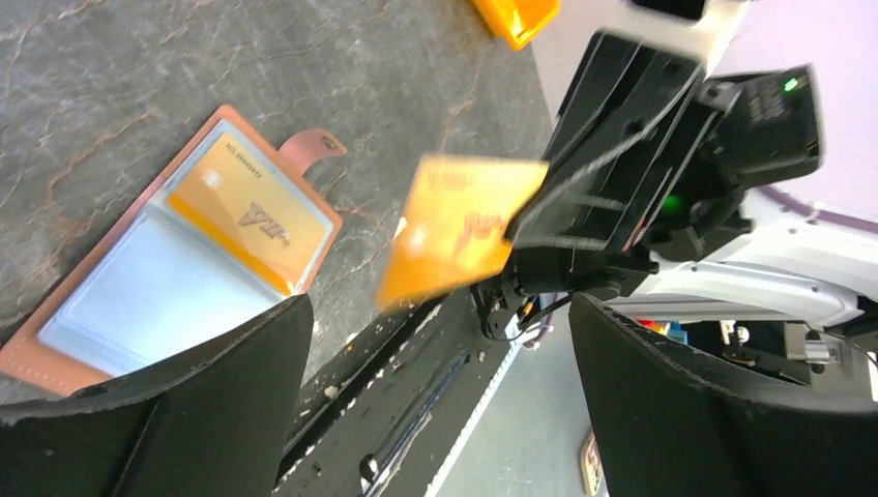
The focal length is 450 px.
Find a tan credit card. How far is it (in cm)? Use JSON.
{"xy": [236, 201], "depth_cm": 24.4}
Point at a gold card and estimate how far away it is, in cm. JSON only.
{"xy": [470, 192], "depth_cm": 15.9}
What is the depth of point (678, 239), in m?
0.332
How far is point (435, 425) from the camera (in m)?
0.380
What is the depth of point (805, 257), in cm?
36.3
